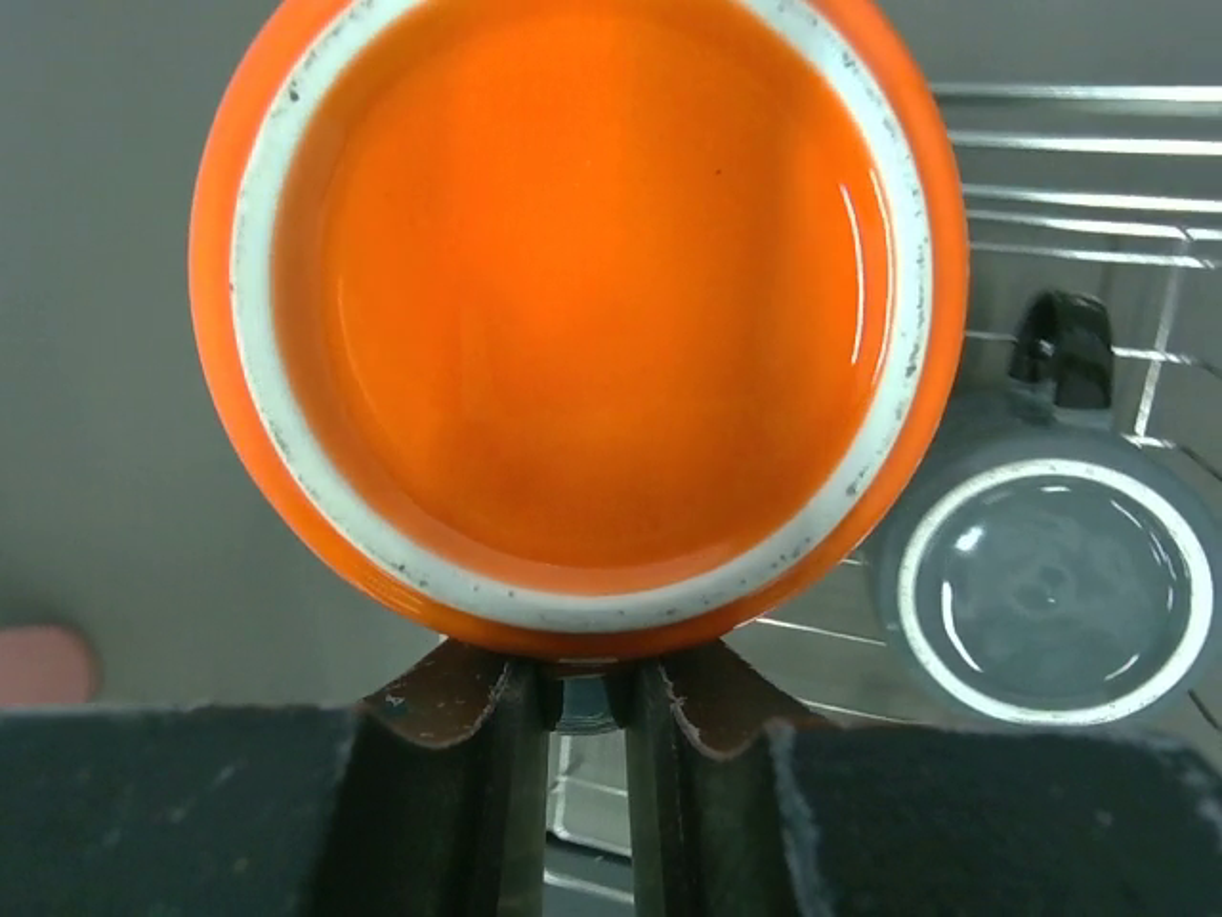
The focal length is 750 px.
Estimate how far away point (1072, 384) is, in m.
0.192
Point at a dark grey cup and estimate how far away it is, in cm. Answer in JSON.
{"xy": [1047, 583], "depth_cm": 18.7}
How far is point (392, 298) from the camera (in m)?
0.077
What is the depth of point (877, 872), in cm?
3.0
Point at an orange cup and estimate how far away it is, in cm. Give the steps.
Position in the image: (583, 306)
Edges: (195, 328), (963, 328)
Apparent span = 963 - 195 = 768 px
True span ≈ 7.5 cm
Depth = focal length × true span / apparent span = 750 × 7.5 / 768 = 7.3 cm
